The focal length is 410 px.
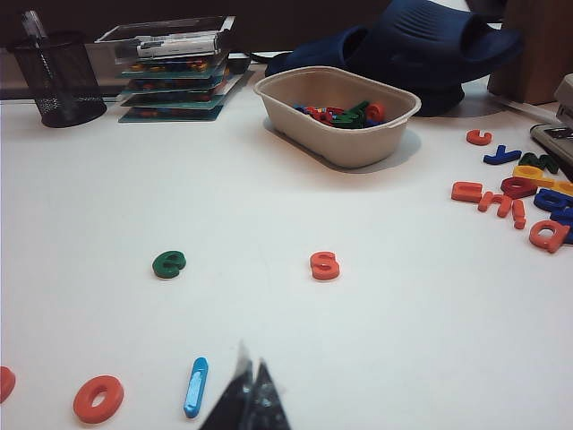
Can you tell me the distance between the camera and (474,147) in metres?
0.411

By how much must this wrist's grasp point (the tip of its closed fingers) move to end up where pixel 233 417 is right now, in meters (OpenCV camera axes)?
(-0.002, 0.002, -0.018)

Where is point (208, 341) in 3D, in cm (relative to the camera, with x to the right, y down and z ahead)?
(-5.0, 7.6, 24.4)

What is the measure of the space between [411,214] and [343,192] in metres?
0.063

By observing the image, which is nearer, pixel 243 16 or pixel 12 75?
pixel 243 16

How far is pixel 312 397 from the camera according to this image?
0.212 metres

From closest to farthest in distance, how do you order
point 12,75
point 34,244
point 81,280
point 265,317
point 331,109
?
point 265,317 → point 81,280 → point 34,244 → point 331,109 → point 12,75

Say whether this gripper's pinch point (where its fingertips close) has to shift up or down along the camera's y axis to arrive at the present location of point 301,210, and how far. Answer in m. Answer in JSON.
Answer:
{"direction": "up", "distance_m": 0.040}

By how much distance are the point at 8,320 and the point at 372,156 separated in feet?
1.020

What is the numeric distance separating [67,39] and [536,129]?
0.549 m

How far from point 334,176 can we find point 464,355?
0.204 m

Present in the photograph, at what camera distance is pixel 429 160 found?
0.396 metres

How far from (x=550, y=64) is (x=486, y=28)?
0.081 m

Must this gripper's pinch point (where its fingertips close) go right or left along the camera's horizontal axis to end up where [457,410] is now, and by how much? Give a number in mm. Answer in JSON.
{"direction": "right", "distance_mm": 91}

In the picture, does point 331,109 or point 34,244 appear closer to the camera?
point 34,244

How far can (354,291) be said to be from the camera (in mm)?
268

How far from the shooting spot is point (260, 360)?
23.2 centimetres

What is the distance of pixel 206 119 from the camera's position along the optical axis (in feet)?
1.692

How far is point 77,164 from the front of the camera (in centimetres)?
44.2

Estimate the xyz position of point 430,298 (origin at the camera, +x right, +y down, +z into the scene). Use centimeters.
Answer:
(8.8, 5.4, 25.9)

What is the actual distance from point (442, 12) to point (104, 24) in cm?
52.1

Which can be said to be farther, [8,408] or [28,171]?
[28,171]

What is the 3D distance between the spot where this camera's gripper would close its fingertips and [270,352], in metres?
0.146

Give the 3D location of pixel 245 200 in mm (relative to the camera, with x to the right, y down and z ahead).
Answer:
(-41, -12, 364)

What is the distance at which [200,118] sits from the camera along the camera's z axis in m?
0.520

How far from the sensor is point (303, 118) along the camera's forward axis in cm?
38.7

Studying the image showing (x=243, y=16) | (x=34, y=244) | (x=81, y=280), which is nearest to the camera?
(x=81, y=280)
